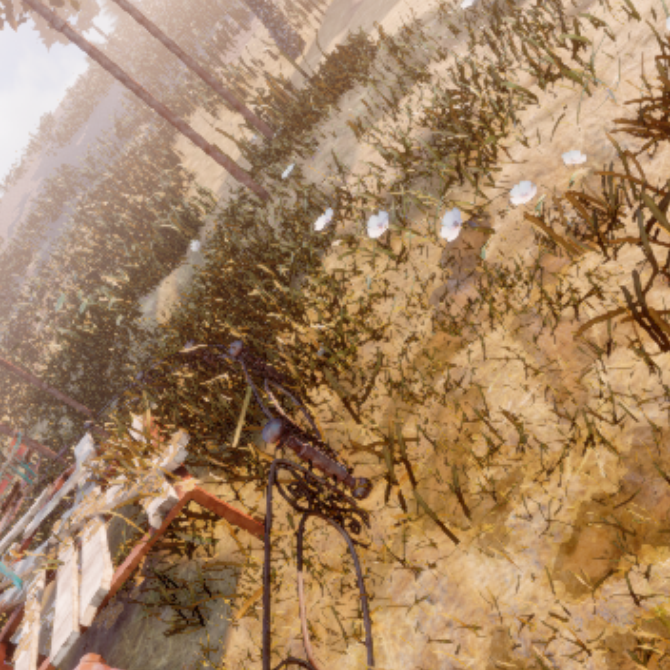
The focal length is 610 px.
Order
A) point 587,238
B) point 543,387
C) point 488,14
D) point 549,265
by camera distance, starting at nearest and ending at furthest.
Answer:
point 543,387
point 587,238
point 549,265
point 488,14

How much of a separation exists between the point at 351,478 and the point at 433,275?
6.23 feet

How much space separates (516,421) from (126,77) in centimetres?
856

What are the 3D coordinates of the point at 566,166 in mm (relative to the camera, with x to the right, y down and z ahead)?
(1629, -1175, 4273)

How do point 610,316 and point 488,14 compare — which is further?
point 488,14

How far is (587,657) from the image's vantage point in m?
2.00

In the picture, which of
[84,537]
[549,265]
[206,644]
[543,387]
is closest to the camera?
[543,387]

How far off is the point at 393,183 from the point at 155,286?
1015 centimetres

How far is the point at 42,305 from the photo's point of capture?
33957 mm

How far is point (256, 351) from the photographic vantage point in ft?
21.5

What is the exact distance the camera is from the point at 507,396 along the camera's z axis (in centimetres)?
331

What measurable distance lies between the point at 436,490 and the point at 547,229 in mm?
1659

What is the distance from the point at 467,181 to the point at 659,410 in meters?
3.32

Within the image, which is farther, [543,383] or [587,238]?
[587,238]

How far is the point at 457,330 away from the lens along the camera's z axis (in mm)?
4082

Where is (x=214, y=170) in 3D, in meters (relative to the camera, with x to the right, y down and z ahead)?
(-4.18, -5.71, 21.55)

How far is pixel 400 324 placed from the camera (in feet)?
16.1

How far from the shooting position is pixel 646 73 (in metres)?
4.19

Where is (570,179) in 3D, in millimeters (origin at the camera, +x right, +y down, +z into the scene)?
(1613, -1054, 4160)

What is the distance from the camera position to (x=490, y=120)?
531 centimetres

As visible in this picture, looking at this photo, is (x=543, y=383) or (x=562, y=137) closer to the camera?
(x=543, y=383)

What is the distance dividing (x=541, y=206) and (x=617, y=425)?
7.33 ft

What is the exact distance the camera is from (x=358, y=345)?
502cm
